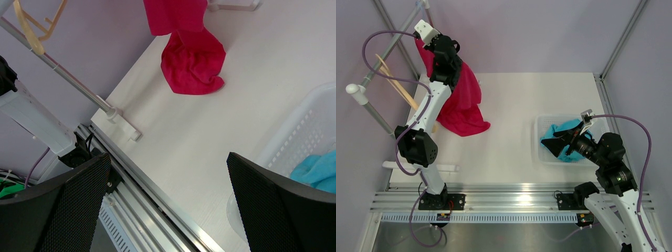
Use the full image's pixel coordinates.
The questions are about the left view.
Does the white basket at [299, 136] appear on the left or right relative to the tool tip?
=> Right
How far forward along the tool axis does the white basket at [299, 136] sit relative to the gripper's fingertips?
=> 112 millimetres
